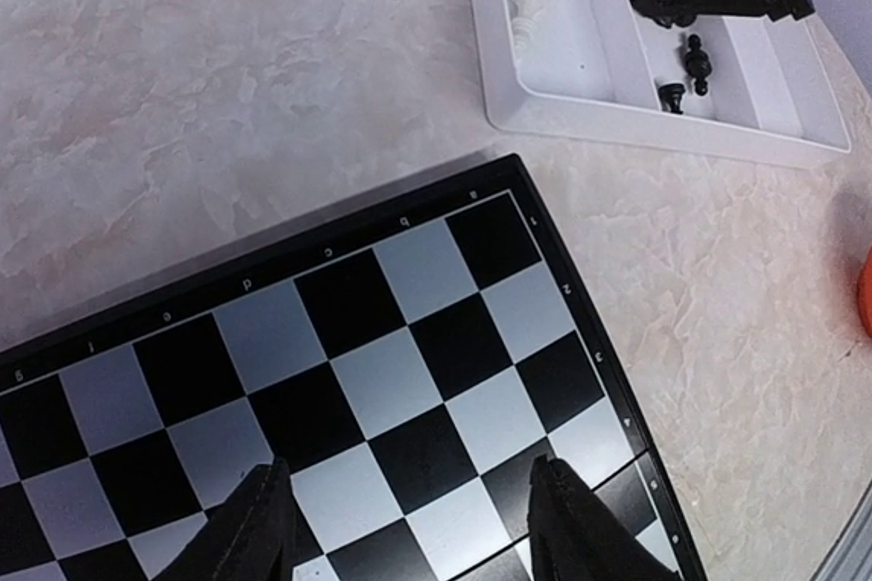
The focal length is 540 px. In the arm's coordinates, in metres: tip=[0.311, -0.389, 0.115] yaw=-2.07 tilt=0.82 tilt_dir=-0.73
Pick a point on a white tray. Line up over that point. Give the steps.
White tray: at (586, 79)
Going straight down, the gripper lands at: (349, 449)
Error right in the image ≈ 0.125 m
Error up in the image ≈ 0.175 m
Image right, in the arm's axes = (cos(yaw), sin(yaw)) = (cos(-2.07), sin(-2.07)) = (-0.479, -0.878)
Image up, in the arm's axes = (-sin(yaw), cos(yaw)) = (0.878, -0.479)
Move = error right × image right + error up × image up = 0.125 × (-0.479, -0.878) + 0.175 × (0.878, -0.479) = (0.094, -0.194) m
Target = tip + move = (0.311, -0.389) + (0.094, -0.194) = (0.405, -0.583) m
Length of the move = √(0.094² + (-0.194)²) = 0.216 m
Already lined up (within 0.02 m)? 0.216 ≥ 0.02, so no
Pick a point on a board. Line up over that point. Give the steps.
Board: at (413, 349)
Going straight down, the gripper lands at: (349, 449)
Error right in the image ≈ 0.023 m
Error up in the image ≈ 0.037 m
Image right, in the arm's axes = (cos(yaw), sin(yaw)) = (cos(-2.07), sin(-2.07)) = (-0.479, -0.878)
Image up, in the arm's axes = (-sin(yaw), cos(yaw)) = (0.878, -0.479)
Move = error right × image right + error up × image up = 0.023 × (-0.479, -0.878) + 0.037 × (0.878, -0.479) = (0.021, -0.038) m
Target = tip + move = (0.311, -0.389) + (0.021, -0.038) = (0.332, -0.427) m
Length of the move = √(0.021² + (-0.038)²) = 0.043 m
Already lined up (within 0.02 m)? 0.043 ≥ 0.02, so no
